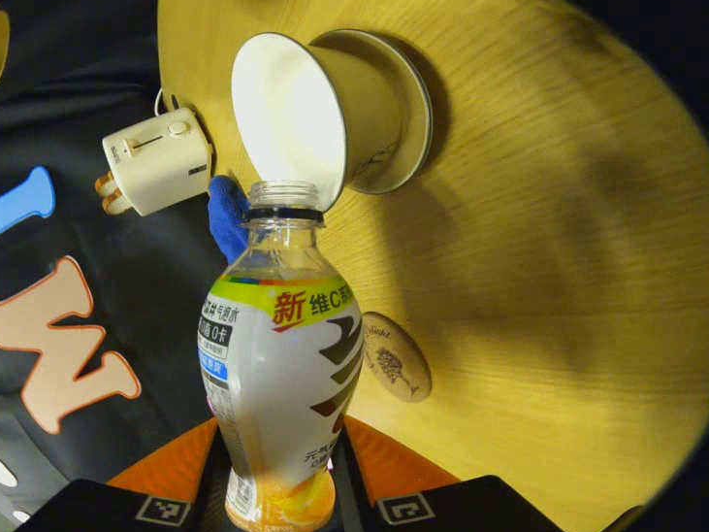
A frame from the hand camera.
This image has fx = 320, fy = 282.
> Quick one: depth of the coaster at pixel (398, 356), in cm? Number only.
23.4
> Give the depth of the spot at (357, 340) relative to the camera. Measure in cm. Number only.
9.7
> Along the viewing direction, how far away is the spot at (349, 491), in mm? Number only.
75
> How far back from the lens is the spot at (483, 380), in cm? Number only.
16.4
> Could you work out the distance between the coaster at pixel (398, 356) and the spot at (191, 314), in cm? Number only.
49.7
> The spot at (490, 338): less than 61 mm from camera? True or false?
False
